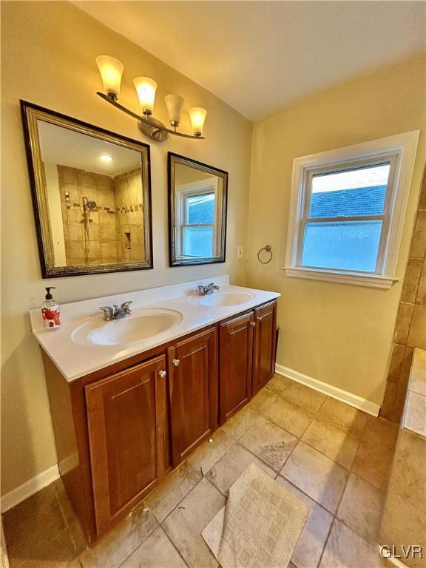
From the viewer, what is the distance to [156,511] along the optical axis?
111 cm

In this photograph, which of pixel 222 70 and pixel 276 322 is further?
pixel 276 322

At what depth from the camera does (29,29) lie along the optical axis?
973mm

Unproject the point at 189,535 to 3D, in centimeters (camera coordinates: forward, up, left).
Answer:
(103, -118, 11)

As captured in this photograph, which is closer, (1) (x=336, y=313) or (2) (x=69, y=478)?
(2) (x=69, y=478)

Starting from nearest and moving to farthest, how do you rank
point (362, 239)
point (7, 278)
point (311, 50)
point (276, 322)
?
point (7, 278)
point (311, 50)
point (362, 239)
point (276, 322)

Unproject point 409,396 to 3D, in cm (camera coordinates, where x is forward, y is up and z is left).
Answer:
(115, -59, -104)

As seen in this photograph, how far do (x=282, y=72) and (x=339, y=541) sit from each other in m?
2.72

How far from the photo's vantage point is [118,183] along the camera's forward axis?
134 cm

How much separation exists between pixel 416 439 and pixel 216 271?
163cm

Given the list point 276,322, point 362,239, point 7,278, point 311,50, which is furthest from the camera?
point 276,322

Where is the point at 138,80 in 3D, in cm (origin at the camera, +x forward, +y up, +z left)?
(120, 111, 41)

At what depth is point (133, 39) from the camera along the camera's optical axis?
50.2 inches

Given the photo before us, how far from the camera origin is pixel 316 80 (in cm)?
159

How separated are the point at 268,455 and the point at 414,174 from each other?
81.0 inches

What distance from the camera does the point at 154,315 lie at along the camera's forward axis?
142cm

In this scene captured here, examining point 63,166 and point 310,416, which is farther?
point 310,416

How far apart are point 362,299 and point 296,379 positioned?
994mm

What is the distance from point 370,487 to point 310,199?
202 cm

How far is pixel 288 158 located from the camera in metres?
1.97

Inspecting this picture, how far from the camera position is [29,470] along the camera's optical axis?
3.89 feet

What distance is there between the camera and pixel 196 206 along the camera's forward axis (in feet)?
5.93

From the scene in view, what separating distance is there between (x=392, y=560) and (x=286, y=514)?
1.43ft
